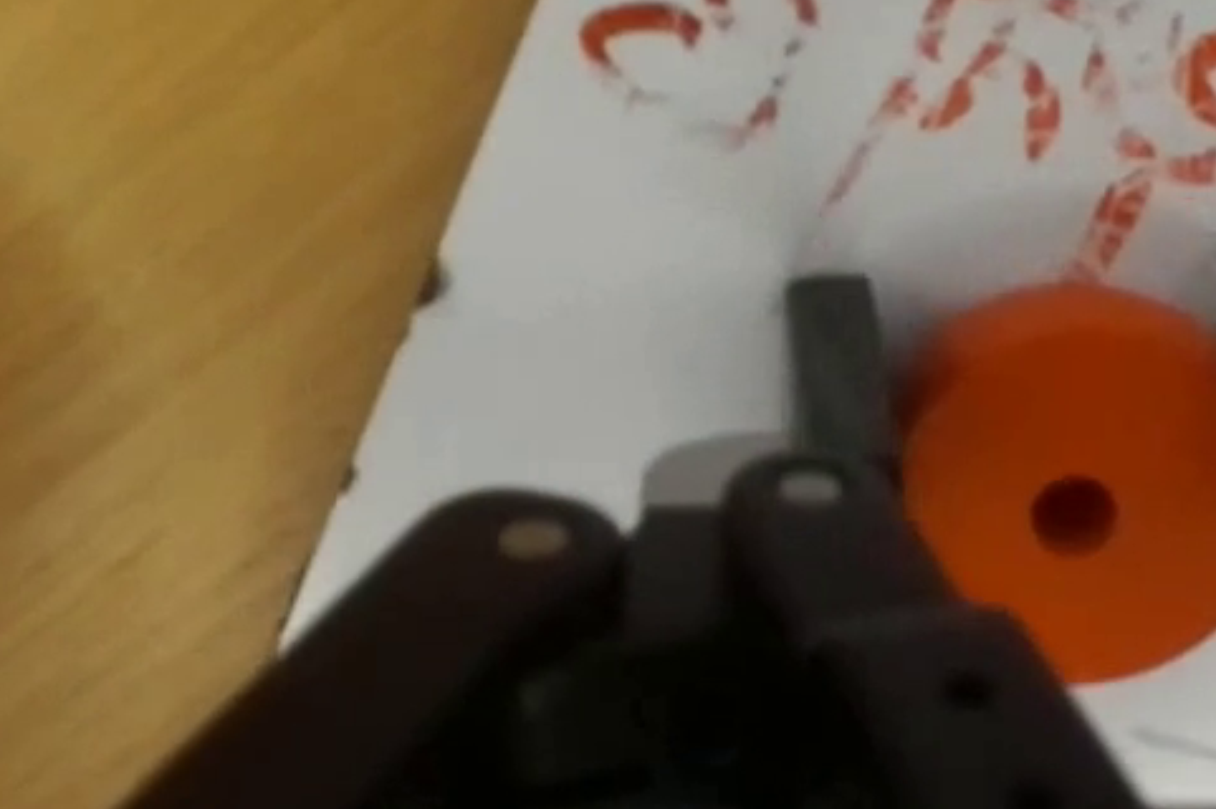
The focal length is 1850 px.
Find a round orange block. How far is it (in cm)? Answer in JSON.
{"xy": [1083, 461], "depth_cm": 16.5}
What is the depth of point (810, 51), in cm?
16.7
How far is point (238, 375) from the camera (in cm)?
17.9
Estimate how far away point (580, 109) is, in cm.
16.8
